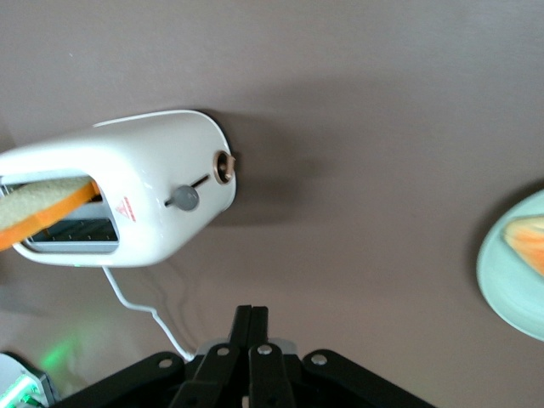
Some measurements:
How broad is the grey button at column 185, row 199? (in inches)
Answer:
0.9 in.
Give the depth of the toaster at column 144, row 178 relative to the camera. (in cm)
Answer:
27.3 cm.
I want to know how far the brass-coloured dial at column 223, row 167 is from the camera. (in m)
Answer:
0.373 m.
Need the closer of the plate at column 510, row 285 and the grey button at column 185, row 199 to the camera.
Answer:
The grey button.
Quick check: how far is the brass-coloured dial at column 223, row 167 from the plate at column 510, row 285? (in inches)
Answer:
13.6 in.
